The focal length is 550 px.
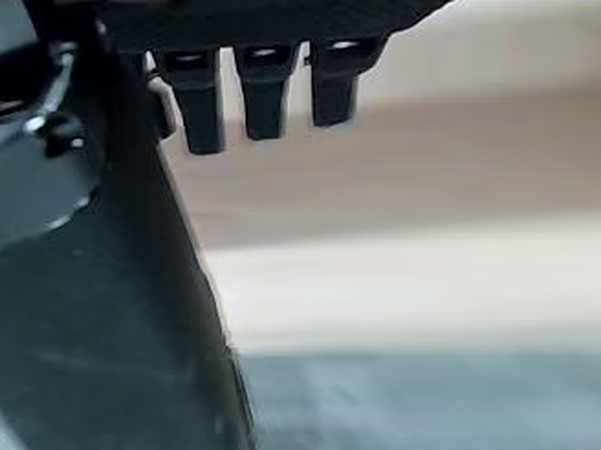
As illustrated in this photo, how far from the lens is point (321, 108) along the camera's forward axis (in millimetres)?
144

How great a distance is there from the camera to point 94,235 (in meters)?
0.059

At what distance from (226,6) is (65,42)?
20 mm

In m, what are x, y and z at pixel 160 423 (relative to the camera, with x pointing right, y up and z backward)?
(-0.019, -0.027, -0.076)

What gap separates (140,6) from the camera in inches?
2.38

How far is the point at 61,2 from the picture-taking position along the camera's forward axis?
5.7cm

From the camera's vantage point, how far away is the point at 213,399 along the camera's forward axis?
0.263 ft

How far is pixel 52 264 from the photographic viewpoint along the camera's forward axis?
0.192ft

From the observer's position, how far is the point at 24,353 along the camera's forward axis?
0.064 meters

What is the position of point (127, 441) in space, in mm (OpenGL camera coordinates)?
(-24, -30, -76)

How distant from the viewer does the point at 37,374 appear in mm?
66

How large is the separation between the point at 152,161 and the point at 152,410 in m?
0.034

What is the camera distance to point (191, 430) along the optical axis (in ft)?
0.260

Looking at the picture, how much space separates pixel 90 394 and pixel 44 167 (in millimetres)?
33

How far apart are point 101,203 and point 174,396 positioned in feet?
0.100

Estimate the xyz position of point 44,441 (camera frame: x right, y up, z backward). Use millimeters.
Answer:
(-35, -30, -73)
